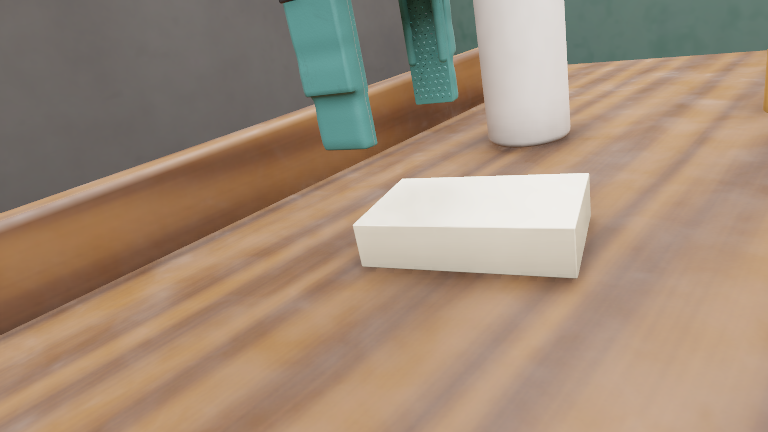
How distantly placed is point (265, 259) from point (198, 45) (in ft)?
2.216

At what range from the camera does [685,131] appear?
1.481 feet

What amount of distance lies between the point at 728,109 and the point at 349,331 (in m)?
0.437

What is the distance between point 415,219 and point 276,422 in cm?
14.0

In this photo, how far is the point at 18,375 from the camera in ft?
0.940

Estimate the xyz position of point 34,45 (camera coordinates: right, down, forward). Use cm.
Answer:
(-49.6, -24.2, 73.1)

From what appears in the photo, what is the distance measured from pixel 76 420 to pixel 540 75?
0.422 metres

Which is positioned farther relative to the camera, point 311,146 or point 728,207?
point 311,146

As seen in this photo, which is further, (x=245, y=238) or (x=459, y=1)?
(x=459, y=1)

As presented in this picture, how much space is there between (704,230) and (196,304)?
0.305m

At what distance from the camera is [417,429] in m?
0.197

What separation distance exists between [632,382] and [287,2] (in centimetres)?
21.9

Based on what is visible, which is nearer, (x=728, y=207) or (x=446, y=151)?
(x=728, y=207)

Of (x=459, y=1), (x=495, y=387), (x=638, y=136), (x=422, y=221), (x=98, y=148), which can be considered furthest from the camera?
(x=459, y=1)

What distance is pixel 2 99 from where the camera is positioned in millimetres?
712

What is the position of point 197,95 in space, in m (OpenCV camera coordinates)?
(-0.331, -0.214, 0.916)

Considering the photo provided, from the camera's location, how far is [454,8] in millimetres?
1363

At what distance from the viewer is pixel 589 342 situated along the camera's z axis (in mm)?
224

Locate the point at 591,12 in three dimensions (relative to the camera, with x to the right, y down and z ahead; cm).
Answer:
(46.0, -45.1, 114.3)

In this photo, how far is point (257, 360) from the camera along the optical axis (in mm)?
258

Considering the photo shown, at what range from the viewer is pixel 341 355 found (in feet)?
0.816

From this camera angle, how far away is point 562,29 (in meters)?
0.461

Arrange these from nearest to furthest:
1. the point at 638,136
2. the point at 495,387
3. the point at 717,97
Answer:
the point at 495,387 → the point at 638,136 → the point at 717,97
